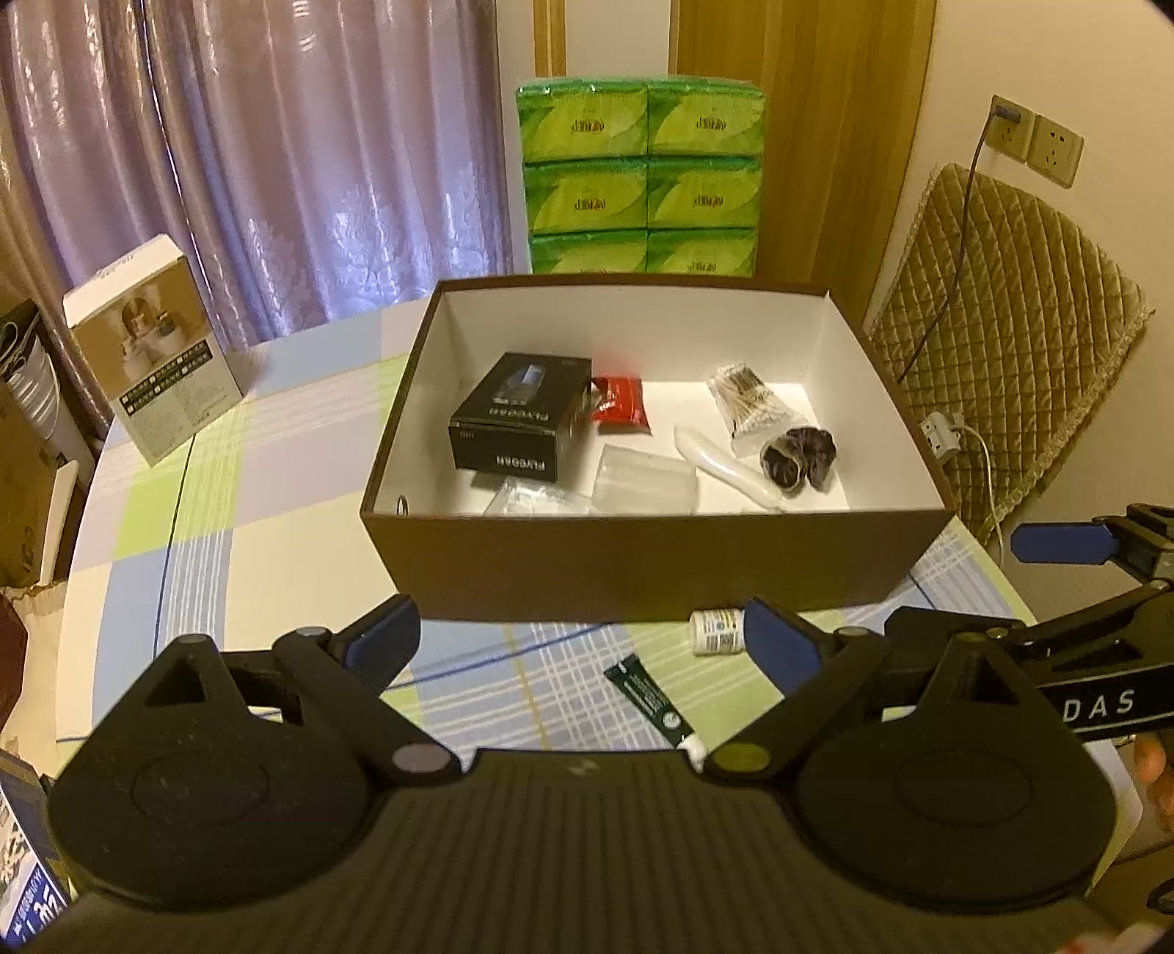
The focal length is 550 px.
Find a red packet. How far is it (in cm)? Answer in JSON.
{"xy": [621, 402], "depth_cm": 46.3}
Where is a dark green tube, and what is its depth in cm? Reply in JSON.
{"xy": [650, 696], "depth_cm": 31.7}
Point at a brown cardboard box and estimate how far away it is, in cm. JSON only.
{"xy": [660, 557], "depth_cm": 29.0}
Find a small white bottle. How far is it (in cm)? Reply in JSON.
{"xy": [715, 632], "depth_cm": 32.5}
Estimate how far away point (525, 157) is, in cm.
48.5
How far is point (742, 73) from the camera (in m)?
0.544
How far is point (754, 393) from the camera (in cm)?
45.5
